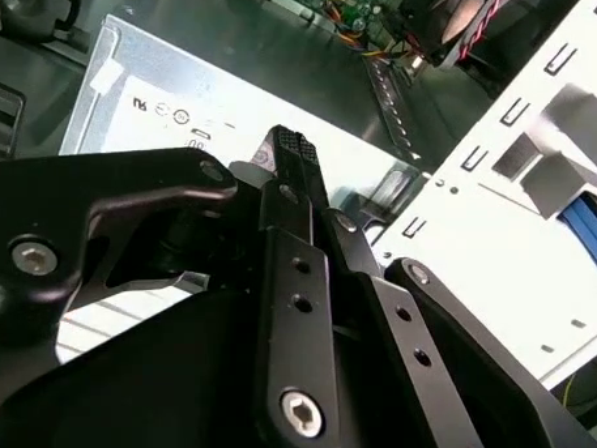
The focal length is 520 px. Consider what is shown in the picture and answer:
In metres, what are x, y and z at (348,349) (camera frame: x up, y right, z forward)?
(-0.022, 0.009, 0.093)

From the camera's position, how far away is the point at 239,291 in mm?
92

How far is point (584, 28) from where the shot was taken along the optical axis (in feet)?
0.564

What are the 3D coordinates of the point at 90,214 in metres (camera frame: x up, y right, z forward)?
(0.001, -0.034, 0.082)

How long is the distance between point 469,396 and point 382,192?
130 mm

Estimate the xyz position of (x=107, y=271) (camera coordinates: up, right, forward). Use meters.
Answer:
(-0.009, -0.036, 0.096)

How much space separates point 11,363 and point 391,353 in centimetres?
5.7

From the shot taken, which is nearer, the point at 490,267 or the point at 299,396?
the point at 299,396

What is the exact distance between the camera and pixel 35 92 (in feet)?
0.956

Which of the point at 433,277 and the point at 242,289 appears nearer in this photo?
the point at 242,289

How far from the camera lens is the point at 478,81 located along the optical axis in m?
0.202

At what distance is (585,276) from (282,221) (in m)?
0.445

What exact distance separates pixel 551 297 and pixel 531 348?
6.8cm

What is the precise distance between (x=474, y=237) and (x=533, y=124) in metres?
0.108

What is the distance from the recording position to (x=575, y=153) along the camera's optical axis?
38.8 cm

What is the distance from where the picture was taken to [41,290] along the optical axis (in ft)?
0.216

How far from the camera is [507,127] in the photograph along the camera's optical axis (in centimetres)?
19.3

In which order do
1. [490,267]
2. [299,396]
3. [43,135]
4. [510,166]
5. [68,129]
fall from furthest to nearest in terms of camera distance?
[490,267], [510,166], [43,135], [68,129], [299,396]

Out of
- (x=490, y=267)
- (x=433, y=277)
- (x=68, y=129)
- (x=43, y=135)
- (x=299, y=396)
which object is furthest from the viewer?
(x=490, y=267)

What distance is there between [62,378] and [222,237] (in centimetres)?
5.6

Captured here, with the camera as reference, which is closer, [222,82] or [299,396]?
[299,396]

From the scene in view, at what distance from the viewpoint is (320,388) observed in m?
0.071

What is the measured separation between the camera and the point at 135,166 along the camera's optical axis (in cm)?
9.9
